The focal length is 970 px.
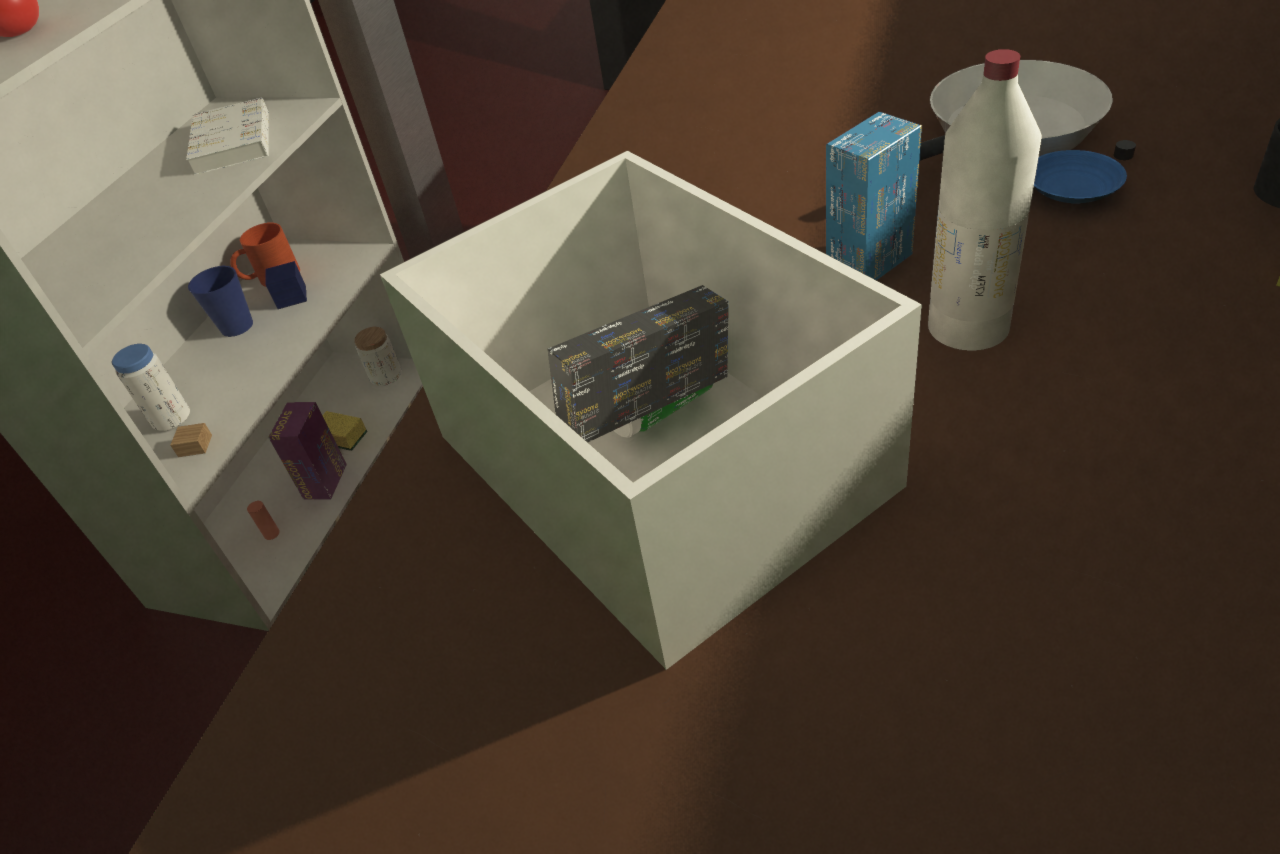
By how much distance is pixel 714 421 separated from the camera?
103.2 centimetres

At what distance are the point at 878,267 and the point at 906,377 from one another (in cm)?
37.0

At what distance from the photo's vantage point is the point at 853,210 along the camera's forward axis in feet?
3.627

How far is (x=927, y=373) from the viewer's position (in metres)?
1.045

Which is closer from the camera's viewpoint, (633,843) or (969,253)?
(633,843)

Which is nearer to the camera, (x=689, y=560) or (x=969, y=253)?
(x=689, y=560)

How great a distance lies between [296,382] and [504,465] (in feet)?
4.639

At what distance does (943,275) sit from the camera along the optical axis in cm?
102.1

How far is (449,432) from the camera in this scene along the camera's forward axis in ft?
3.401

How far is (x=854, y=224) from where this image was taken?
111.7 centimetres

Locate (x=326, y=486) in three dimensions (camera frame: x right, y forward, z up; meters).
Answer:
(-0.620, 1.913, -0.118)

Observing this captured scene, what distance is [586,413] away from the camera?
0.894 metres

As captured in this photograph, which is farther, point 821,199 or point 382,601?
point 821,199

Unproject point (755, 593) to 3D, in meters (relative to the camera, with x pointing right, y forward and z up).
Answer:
(0.102, 0.856, -0.147)

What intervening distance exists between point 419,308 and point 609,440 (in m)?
0.260

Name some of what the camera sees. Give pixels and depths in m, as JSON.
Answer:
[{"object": "bottle", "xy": [983, 210], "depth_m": 0.942}, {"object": "box", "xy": [872, 194], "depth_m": 1.081}]

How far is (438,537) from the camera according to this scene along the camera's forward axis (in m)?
0.970

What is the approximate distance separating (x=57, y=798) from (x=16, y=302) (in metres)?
0.824
